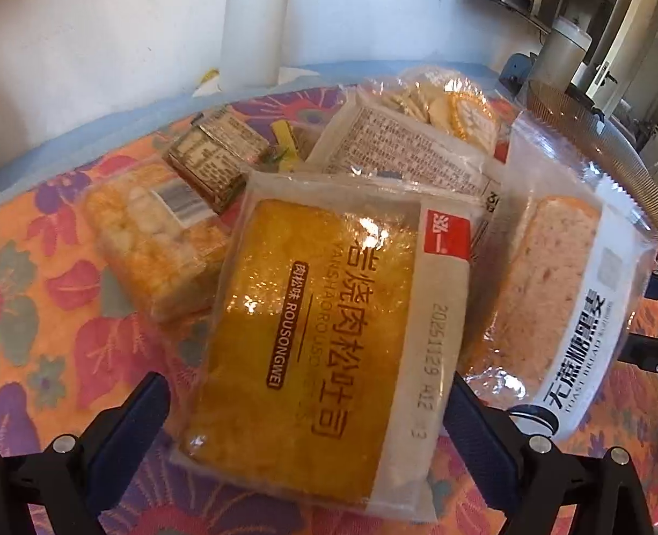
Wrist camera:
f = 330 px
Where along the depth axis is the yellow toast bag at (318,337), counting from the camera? 9.4 cm
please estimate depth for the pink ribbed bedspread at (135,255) no pink ribbed bedspread in view
